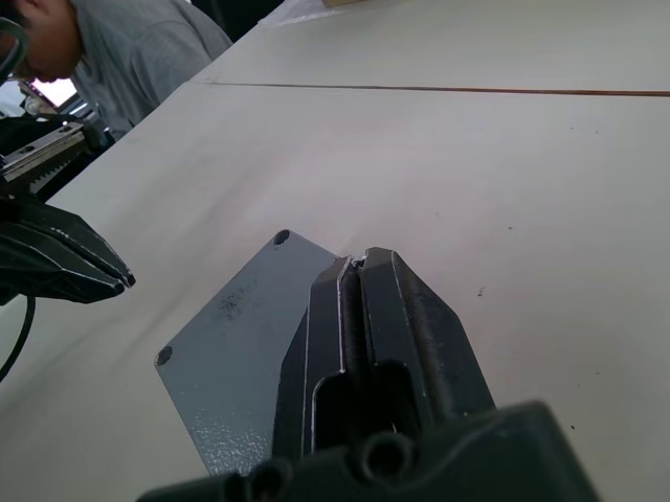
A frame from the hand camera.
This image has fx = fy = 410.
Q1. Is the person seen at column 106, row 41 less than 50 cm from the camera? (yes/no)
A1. no

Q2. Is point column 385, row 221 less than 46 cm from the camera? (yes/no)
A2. yes

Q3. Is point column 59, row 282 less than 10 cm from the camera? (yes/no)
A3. no

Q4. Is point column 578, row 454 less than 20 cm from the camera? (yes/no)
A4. yes

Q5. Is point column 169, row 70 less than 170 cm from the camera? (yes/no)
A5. yes

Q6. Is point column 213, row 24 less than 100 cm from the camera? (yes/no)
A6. yes

